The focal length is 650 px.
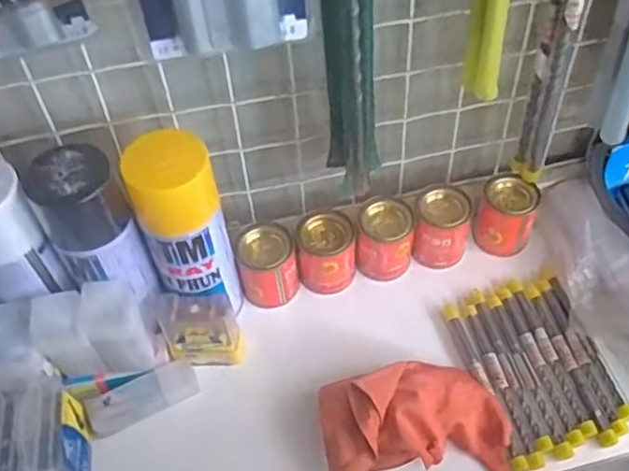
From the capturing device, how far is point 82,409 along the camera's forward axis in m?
0.556

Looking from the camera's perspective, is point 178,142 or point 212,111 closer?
point 178,142

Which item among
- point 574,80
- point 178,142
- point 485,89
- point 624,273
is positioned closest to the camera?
point 178,142

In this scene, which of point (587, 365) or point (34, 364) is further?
point (587, 365)

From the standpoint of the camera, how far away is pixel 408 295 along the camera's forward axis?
627 millimetres

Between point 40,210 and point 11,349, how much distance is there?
4.48 inches

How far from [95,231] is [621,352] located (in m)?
0.464

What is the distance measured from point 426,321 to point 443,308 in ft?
0.080

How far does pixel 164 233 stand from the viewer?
0.495m

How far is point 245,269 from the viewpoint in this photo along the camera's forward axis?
60.1 centimetres

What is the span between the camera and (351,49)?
0.469 meters

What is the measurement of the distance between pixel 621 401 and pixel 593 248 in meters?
0.147

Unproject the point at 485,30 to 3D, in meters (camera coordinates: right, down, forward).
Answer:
(0.133, -0.159, 0.497)

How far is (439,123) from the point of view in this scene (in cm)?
64.7

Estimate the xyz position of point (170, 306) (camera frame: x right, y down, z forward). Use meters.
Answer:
(-0.121, 0.060, 0.553)

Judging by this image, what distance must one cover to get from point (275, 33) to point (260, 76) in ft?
0.806

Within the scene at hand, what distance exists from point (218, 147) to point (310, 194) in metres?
0.118

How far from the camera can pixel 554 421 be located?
1.789ft

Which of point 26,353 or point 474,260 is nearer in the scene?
point 26,353

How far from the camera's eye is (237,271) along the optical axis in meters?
0.601

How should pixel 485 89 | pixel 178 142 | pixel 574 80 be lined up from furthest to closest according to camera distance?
pixel 574 80 → pixel 485 89 → pixel 178 142

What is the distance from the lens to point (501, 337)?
594 mm

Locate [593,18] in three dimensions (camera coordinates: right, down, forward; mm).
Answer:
(258, -201, 588)
